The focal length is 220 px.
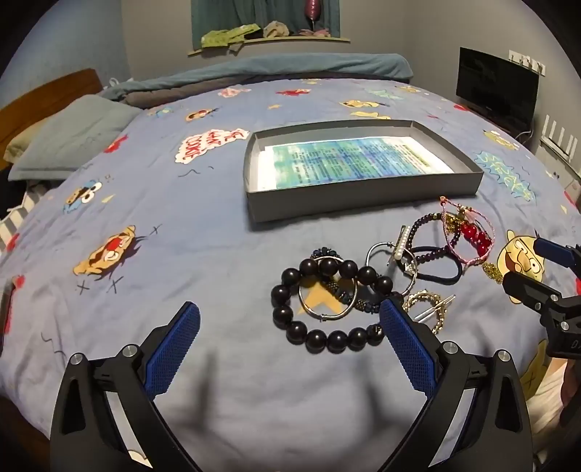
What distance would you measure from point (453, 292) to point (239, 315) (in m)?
0.176

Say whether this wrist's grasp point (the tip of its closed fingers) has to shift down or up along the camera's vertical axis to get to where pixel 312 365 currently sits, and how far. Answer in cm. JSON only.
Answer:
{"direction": "down", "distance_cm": 5.0}

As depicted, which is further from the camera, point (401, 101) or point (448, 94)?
point (448, 94)

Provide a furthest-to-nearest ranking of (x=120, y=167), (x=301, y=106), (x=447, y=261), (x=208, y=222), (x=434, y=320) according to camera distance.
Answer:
(x=301, y=106)
(x=120, y=167)
(x=208, y=222)
(x=447, y=261)
(x=434, y=320)

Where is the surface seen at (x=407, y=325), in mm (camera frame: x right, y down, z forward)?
(49, 35, 79)

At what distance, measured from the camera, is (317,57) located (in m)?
0.908

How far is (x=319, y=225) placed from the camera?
21.0 centimetres

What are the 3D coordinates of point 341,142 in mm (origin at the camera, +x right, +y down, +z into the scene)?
(85, -163, 342)

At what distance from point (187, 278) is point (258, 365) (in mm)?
93

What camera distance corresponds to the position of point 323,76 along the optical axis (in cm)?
94.0

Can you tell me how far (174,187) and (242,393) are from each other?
28.4 cm

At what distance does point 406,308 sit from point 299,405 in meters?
0.105

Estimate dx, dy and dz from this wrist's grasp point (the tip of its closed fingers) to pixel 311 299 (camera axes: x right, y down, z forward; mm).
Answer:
(16, 11, 36)

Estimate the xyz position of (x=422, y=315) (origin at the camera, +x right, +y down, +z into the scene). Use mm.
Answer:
(102, 58, 144)

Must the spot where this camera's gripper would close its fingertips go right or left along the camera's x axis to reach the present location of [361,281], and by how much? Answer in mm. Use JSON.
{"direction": "right", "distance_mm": 53}

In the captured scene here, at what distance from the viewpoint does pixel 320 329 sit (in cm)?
15.2

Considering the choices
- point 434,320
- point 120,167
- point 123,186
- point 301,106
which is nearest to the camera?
point 434,320

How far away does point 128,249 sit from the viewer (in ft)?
0.675

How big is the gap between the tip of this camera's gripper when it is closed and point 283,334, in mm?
37

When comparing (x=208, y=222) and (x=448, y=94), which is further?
(x=448, y=94)

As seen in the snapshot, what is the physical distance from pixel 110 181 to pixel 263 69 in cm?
97.8

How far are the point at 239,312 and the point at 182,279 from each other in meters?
0.060

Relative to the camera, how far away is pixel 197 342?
0.141 metres

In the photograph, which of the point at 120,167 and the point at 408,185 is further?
the point at 120,167

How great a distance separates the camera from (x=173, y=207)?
26.1cm

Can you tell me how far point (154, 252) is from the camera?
0.646 ft

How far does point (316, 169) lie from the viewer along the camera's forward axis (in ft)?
0.931
